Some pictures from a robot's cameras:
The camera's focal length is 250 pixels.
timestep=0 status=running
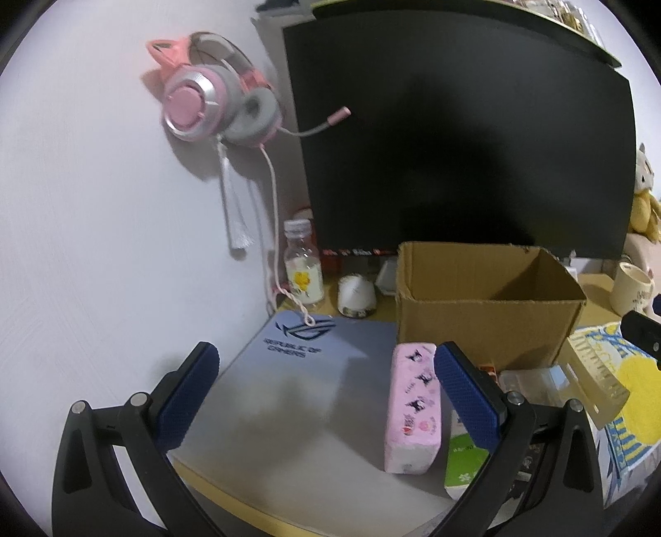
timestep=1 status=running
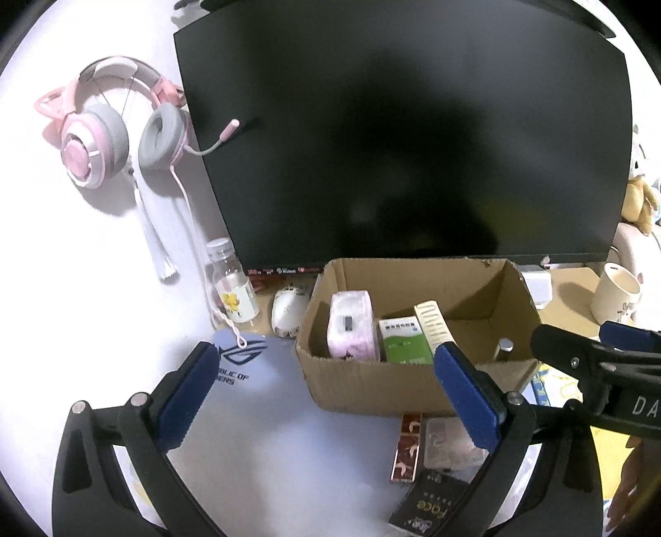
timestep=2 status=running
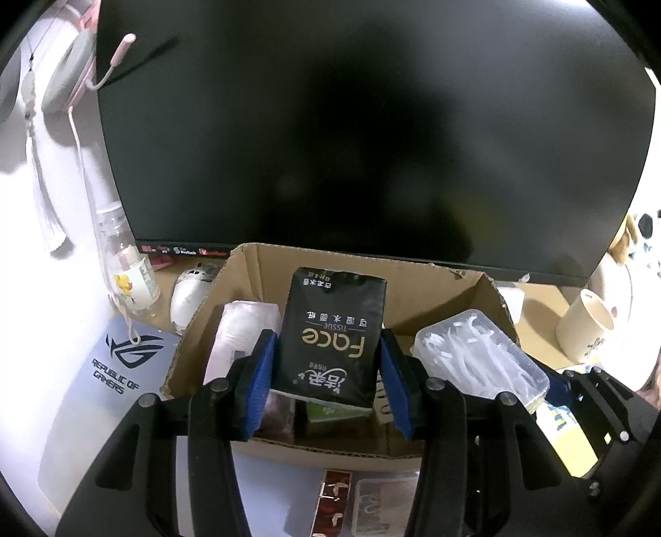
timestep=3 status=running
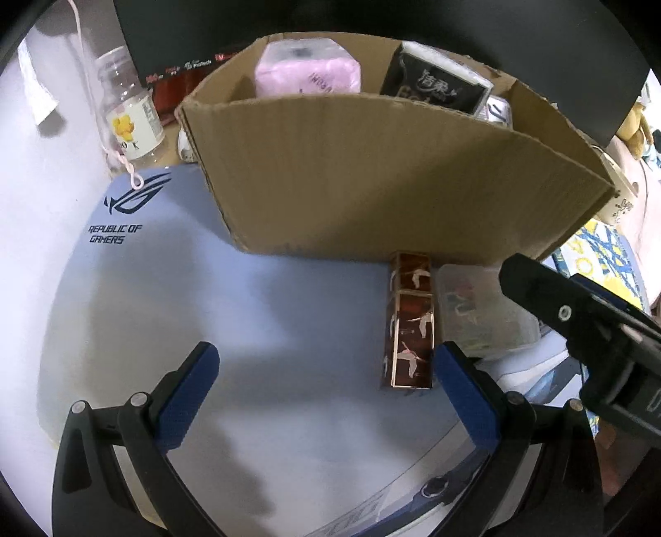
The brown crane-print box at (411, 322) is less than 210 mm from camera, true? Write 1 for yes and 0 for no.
1

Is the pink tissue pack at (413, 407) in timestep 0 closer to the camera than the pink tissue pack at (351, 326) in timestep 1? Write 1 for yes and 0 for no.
1

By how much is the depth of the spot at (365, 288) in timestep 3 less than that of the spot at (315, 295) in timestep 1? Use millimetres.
119 mm

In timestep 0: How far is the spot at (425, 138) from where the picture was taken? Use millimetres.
271 mm

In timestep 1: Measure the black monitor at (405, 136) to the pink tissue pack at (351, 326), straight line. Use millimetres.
186 mm

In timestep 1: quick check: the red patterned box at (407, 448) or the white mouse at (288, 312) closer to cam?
the red patterned box

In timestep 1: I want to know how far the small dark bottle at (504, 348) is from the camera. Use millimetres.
184 mm

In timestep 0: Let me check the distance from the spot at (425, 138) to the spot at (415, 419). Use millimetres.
303 mm

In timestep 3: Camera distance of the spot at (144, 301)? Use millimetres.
142 mm

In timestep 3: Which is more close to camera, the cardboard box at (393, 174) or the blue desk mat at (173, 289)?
the cardboard box

